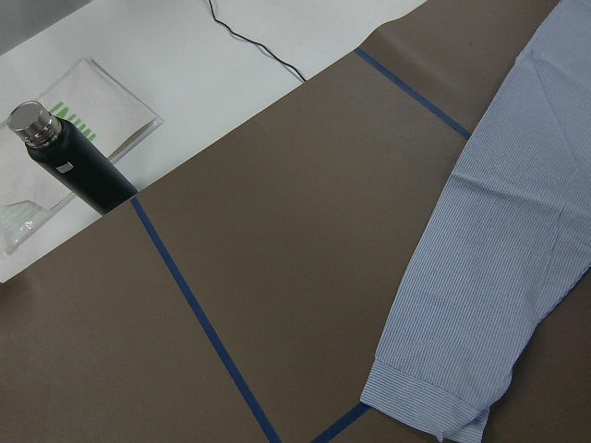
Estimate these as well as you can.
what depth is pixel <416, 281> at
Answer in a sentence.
The camera sees pixel <416, 281> at a depth of 47.9 centimeters.

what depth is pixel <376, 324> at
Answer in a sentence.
The camera sees pixel <376, 324> at a depth of 46.7 centimeters.

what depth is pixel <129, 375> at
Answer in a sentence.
The camera sees pixel <129, 375> at a depth of 49.0 centimeters.

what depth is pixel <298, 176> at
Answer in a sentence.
The camera sees pixel <298, 176> at a depth of 57.1 centimeters.

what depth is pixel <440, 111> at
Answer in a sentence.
The camera sees pixel <440, 111> at a depth of 57.8 centimeters.

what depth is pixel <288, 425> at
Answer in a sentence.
The camera sees pixel <288, 425> at a depth of 43.7 centimeters.

